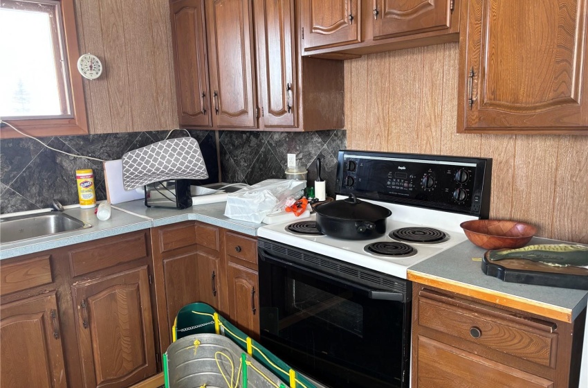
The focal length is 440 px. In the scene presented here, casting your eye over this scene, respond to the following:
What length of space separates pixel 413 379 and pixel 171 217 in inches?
55.4

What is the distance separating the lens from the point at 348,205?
1823 millimetres

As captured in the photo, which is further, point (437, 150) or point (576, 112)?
point (437, 150)

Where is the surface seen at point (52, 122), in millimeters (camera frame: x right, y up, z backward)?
(-1351, 400, -2455)

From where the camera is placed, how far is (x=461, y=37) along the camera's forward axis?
5.09 ft

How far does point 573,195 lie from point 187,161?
75.8 inches

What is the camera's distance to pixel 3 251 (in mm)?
1775

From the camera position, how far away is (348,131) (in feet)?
7.57

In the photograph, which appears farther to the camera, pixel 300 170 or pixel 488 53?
pixel 300 170

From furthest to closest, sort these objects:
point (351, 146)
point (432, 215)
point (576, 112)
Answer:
point (351, 146) → point (432, 215) → point (576, 112)

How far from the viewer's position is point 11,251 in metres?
1.79

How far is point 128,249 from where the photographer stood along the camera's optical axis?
2174 mm

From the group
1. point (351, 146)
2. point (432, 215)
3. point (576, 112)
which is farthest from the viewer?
point (351, 146)

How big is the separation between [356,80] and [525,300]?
4.55 ft

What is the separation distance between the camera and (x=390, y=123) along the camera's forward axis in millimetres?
2117

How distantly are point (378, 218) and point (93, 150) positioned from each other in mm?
1822

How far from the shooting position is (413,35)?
5.55 ft

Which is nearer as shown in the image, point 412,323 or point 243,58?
point 412,323

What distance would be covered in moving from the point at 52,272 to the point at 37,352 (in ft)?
1.16

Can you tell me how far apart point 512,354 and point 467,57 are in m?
0.97

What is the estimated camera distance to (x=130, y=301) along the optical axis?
7.29ft

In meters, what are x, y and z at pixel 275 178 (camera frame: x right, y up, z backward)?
(-0.11, 0.10, -2.74)

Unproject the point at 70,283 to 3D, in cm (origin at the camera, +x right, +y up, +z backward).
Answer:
(-102, -41, -201)
